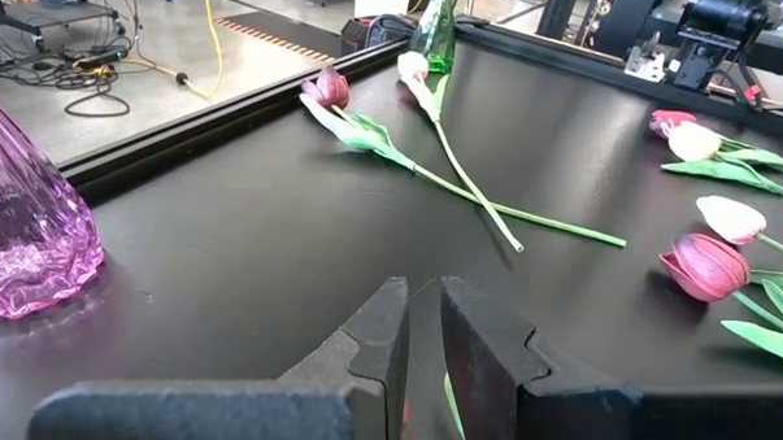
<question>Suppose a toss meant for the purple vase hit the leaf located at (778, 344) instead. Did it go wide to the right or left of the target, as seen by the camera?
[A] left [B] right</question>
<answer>[B] right</answer>
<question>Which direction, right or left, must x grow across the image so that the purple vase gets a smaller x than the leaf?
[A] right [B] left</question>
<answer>[A] right</answer>
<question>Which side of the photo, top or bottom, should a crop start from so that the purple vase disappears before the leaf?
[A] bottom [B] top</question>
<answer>[B] top</answer>
